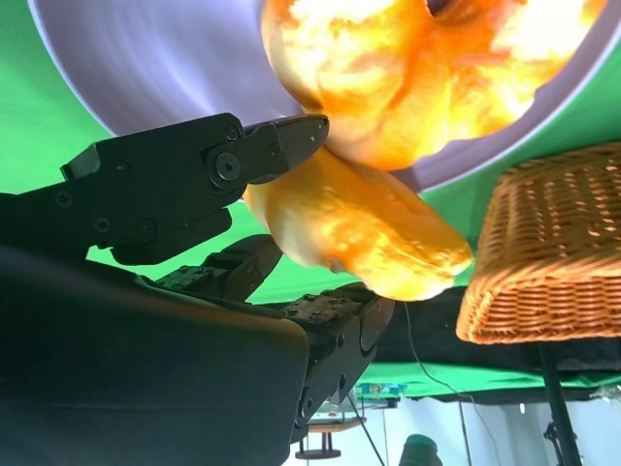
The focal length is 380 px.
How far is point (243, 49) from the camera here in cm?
15.1

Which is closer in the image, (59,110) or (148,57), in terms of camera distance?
(148,57)

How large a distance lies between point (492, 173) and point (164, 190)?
209 millimetres

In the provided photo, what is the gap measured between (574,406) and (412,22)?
1715mm

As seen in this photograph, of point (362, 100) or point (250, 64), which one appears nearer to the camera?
point (362, 100)

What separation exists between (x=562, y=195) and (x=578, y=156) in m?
0.033

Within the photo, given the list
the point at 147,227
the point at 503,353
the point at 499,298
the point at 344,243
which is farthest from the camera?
the point at 503,353

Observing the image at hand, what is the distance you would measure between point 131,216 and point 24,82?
0.386 ft

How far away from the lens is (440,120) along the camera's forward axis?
0.434 feet

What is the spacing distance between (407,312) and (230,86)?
68.4 centimetres

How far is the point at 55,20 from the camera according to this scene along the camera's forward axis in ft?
0.404

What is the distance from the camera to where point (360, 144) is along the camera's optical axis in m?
0.139

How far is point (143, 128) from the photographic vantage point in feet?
0.598

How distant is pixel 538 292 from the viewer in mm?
318

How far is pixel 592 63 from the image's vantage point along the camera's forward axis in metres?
0.136

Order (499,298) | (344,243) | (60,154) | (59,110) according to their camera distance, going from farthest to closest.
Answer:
(499,298)
(60,154)
(59,110)
(344,243)

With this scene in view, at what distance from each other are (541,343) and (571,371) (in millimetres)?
82

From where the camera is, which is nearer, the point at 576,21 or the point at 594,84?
the point at 576,21

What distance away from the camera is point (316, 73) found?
128mm

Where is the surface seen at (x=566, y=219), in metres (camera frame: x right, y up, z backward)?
(0.131, 0.006, -0.195)

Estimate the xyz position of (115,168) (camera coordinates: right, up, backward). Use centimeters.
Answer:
(-4.9, 1.6, -9.3)

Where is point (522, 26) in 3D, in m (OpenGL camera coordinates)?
(0.064, 0.064, -0.116)

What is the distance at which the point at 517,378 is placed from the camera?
70.6 cm
